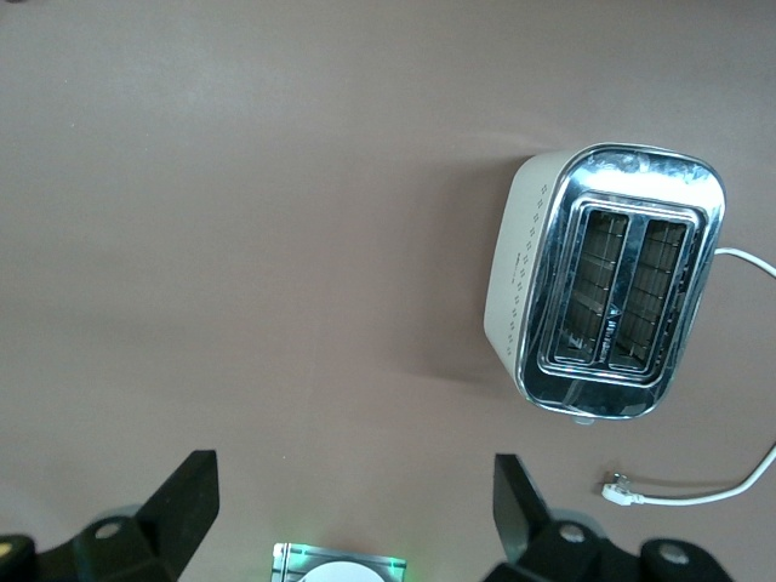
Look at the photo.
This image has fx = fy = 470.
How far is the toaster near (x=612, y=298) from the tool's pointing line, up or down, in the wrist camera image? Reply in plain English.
From the hand camera's perspective, the toaster near (x=612, y=298) is offset from the gripper centerline by 2.5 centimeters up.
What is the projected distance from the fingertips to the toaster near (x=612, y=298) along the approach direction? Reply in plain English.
The fingertips would draw even with the toaster near (x=612, y=298) after a forward move of 25.9 centimeters.
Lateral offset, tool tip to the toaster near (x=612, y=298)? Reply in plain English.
For the fingers to line up with the toaster near (x=612, y=298), the hand should shift 21.3 centimeters right.
